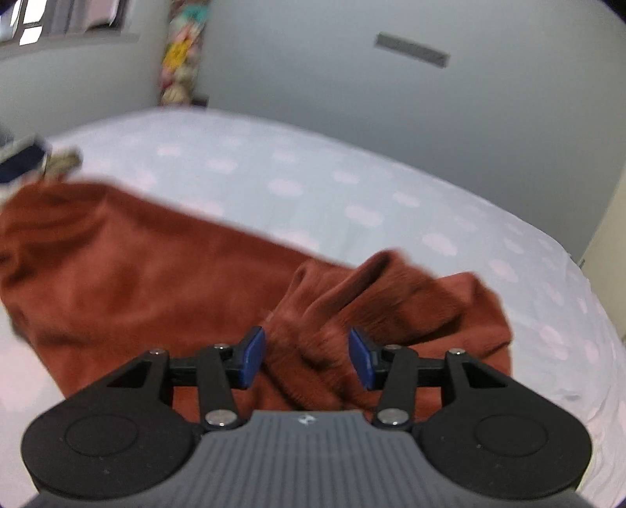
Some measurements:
Looking through the camera, point (203, 175) is about 43.4 cm away.
Looking through the camera, point (304, 437) is about 5.0 cm away.
Measured from the camera, point (396, 388) is 6.8 cm away.
Point (485, 89) appears at a camera distance of 109.5 cm.
Point (259, 126) sits 75.4 cm from the camera.
Along the camera's viewing axis, point (218, 136) is 60.9 cm out.
